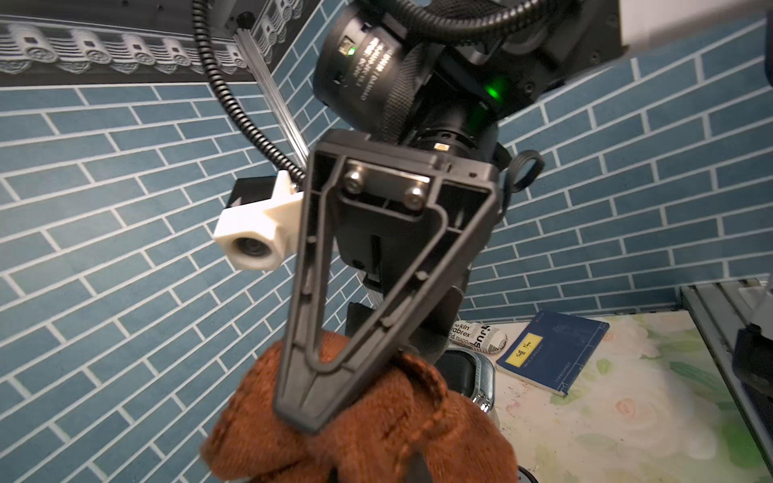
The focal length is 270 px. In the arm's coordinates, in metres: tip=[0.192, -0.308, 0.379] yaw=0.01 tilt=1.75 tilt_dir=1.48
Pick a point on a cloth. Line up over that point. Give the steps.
Cloth: at (376, 417)
Going straight down, the gripper lands at: (377, 411)
Gap right in the image ≈ 0.005 m
Gap up in the image ≈ -0.015 m
Image right, in the arm's axes = (cos(yaw), sin(yaw)) = (cos(0.01), sin(0.01)) = (1.000, 0.010)
Image up, in the arm's axes = (-sin(yaw), cos(yaw)) = (-0.010, 1.000)
Move = gap right · image right + gap up · image up = 0.005 · (1.000, 0.010) + (-0.015) · (-0.010, 1.000) = (0.005, -0.015) m
Target = tip + move = (0.192, -0.308) + (0.005, -0.015) = (0.197, -0.323) m
Distance to move = √(0.005² + (-0.015)²) = 0.016 m
Lined up already (within 0.02 m)? 0.016 < 0.02, so yes
